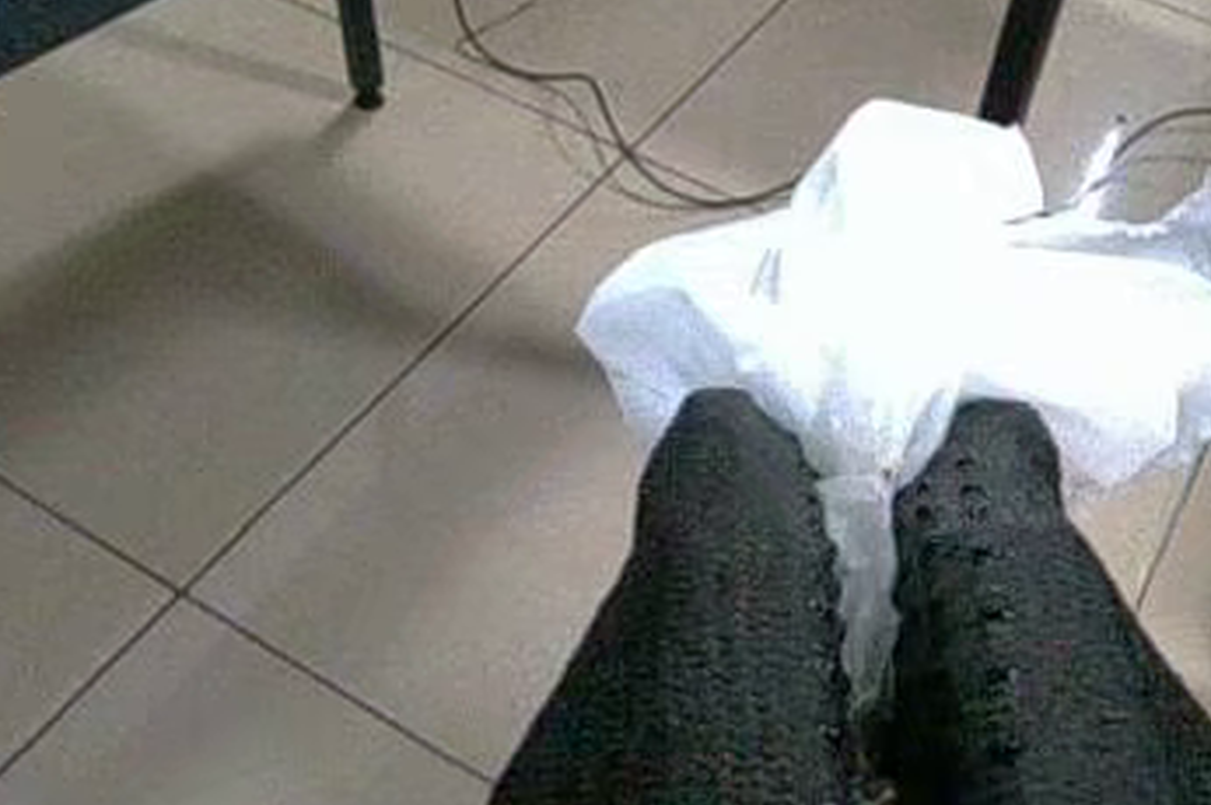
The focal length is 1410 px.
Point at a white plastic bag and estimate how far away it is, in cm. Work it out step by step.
Pixel: (918, 288)
Edge pixels: (836, 136), (1102, 484)
Span in the image = sqrt((1102 - 836)**2 + (484 - 136)**2) = 438 px
Actual span ~ 3.0 cm
Depth = focal length * actual span / span in the image = 1410 * 3.0 / 438 = 9.7 cm
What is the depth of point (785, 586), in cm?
6.9
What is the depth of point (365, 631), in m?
0.888
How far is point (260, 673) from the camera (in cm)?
86.3
